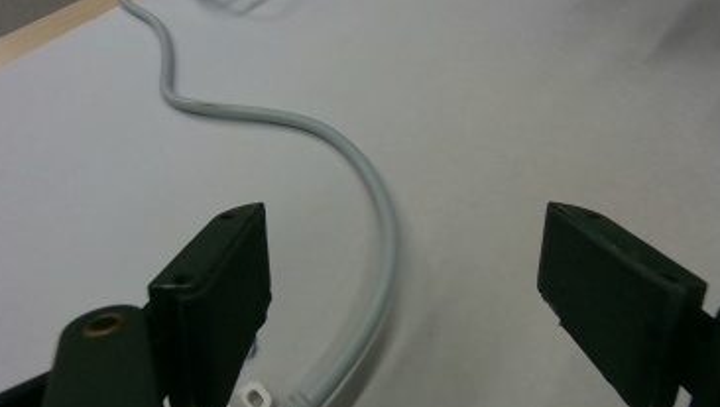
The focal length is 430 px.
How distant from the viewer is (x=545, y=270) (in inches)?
3.76

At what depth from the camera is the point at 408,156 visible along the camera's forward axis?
227mm

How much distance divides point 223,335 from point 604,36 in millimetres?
309

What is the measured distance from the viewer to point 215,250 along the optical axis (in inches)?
3.03

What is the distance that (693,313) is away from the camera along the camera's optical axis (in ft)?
0.214

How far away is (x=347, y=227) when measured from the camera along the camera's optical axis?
0.665ft

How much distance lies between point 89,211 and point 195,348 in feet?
0.639

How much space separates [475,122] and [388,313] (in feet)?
0.402

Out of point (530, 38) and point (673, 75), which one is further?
point (530, 38)

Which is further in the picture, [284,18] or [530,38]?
[284,18]

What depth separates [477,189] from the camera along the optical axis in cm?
20.9

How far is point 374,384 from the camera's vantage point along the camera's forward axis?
0.520ft

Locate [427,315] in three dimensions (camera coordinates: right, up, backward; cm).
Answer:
(2.8, -4.5, -17.3)

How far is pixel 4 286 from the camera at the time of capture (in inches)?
7.93

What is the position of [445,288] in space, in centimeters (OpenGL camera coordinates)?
(3.6, -3.6, -17.9)

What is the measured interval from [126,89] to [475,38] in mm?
238

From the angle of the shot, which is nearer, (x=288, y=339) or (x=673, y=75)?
(x=288, y=339)

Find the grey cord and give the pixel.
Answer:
[368,174]
